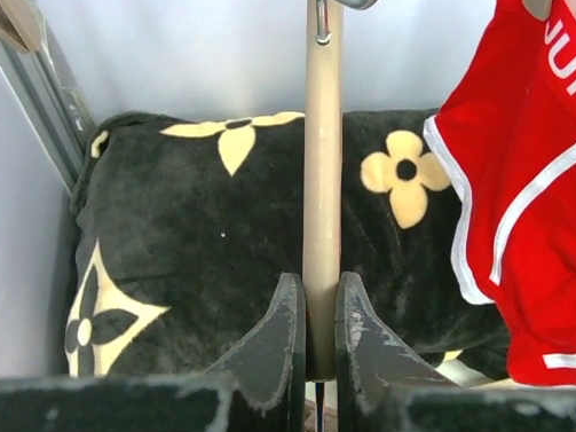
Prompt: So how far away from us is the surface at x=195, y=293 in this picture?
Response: 45.3 cm

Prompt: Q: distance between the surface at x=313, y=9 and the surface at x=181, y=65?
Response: 44.9 cm

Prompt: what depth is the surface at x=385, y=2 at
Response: 50.7 cm

